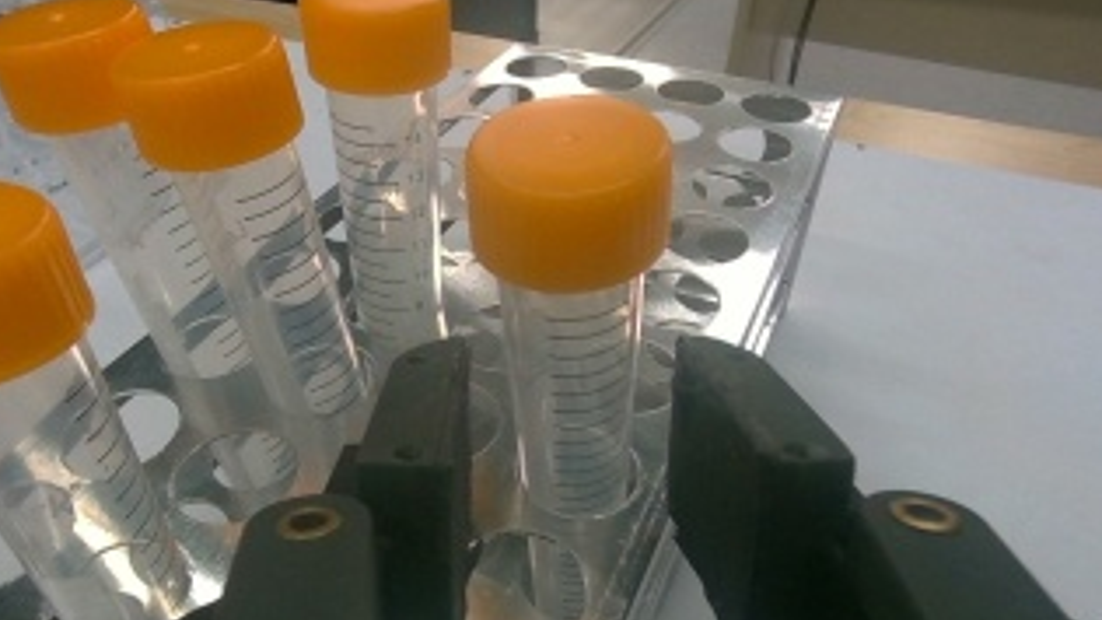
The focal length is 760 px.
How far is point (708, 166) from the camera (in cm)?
18.2
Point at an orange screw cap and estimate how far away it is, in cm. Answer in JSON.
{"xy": [376, 33], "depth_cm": 10.0}
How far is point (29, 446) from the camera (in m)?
0.076
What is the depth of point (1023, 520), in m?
0.200
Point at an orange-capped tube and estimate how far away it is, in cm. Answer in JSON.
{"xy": [571, 155], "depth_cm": 6.9}
